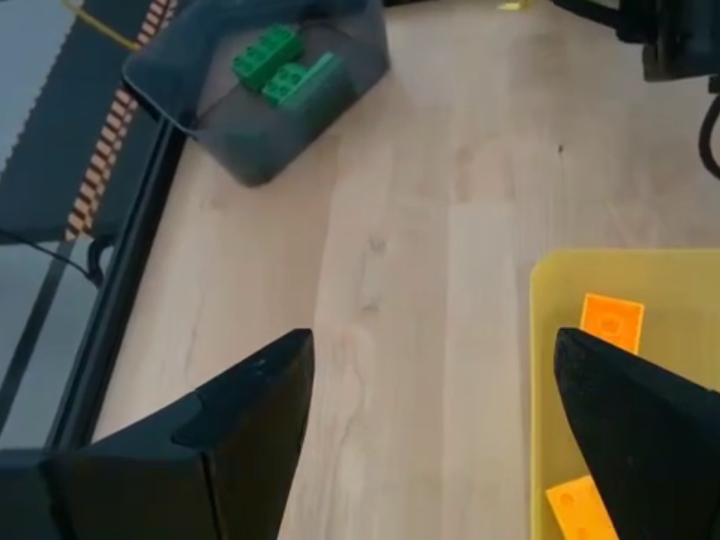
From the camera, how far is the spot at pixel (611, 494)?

~82 millimetres

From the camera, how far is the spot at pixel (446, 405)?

~291 millimetres

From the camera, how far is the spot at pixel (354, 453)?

~295 millimetres

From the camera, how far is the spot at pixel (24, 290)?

~1640 millimetres

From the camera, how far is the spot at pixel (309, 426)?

~310 millimetres

